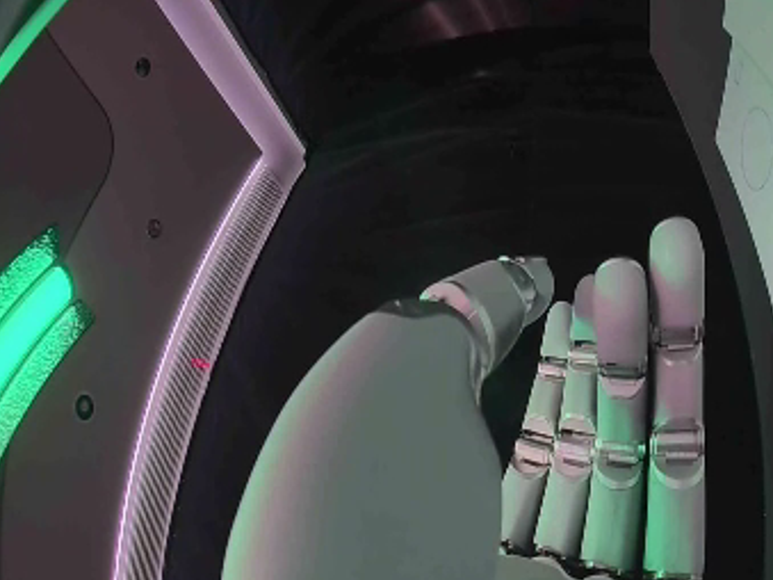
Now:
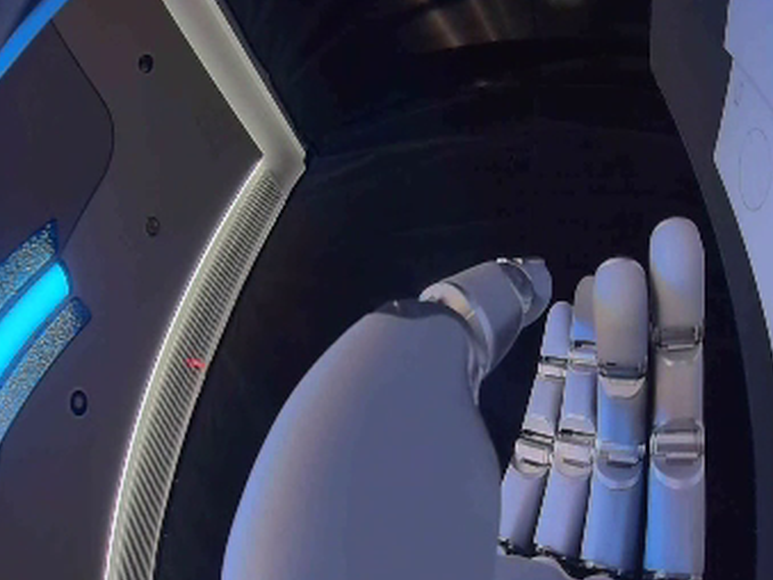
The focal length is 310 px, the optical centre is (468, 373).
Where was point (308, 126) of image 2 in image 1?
[308, 123]
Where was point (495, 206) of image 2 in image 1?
[496, 196]
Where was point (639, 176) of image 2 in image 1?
[640, 162]
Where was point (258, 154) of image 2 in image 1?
[258, 152]
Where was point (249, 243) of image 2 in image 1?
[251, 242]
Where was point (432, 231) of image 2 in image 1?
[433, 224]
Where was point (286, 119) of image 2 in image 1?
[284, 118]
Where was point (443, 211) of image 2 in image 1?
[444, 203]
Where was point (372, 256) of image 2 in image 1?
[374, 251]
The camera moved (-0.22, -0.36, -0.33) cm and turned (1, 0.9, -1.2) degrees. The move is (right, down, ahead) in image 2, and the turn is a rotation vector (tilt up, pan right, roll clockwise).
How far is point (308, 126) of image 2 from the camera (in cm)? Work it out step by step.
Match in image 1: (308, 123)
Lens distortion: too large to triangulate
Depth ≈ 147.9 cm
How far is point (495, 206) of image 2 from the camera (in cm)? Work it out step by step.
Match in image 1: (496, 196)
Lens distortion: too large to triangulate
Depth ≈ 91.7 cm
